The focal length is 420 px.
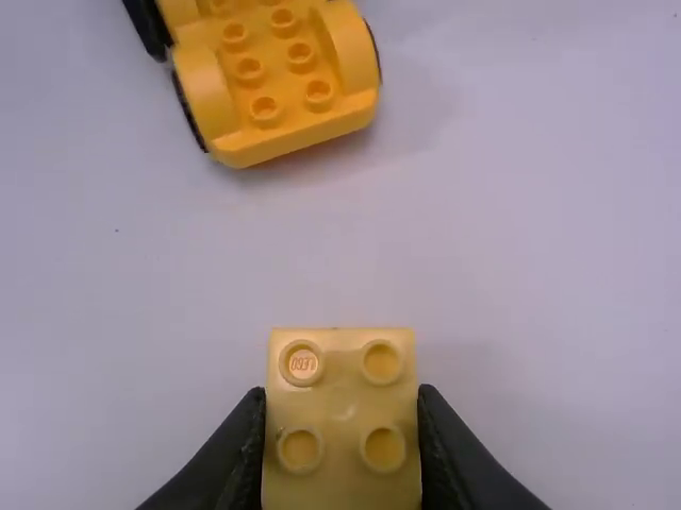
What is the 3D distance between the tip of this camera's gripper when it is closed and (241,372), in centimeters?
3.7

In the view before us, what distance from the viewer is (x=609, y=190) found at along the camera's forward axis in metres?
0.138

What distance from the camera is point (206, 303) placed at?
12.6 centimetres

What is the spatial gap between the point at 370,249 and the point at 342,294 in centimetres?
1.7

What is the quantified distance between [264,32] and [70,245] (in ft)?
0.306

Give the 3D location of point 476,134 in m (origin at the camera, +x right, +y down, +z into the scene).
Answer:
(0.048, -0.045, 0.148)

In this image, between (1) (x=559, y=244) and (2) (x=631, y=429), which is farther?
(1) (x=559, y=244)

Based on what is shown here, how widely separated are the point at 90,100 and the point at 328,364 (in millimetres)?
143

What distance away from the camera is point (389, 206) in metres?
0.137

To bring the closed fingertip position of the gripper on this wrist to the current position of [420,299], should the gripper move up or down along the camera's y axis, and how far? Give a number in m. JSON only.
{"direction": "up", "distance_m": 0.023}

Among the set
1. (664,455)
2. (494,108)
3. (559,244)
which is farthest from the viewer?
(494,108)

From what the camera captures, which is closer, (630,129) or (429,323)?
(429,323)

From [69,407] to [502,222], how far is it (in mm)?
140

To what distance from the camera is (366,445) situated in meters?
0.084

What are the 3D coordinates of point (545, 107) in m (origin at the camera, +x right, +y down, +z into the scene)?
(0.075, -0.056, 0.152)

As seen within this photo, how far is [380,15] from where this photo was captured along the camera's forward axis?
0.566ft

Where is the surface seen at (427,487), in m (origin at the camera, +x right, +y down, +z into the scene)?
(0.017, 0.045, 0.082)

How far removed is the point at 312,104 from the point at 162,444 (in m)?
0.104

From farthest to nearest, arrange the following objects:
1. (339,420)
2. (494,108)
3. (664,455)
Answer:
(494,108), (664,455), (339,420)

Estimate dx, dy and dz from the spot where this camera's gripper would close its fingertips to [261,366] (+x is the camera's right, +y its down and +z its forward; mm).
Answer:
(-24, -5, 24)

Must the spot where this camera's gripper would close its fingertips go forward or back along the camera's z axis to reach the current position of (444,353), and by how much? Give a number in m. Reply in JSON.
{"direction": "forward", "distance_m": 0.024}

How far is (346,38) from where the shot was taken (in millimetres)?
120

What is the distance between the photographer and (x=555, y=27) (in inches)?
6.60

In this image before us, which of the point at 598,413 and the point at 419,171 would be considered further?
the point at 419,171

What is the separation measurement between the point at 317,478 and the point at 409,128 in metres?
0.116

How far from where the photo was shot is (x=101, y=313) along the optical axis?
0.411ft

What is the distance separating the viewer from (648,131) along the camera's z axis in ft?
0.481
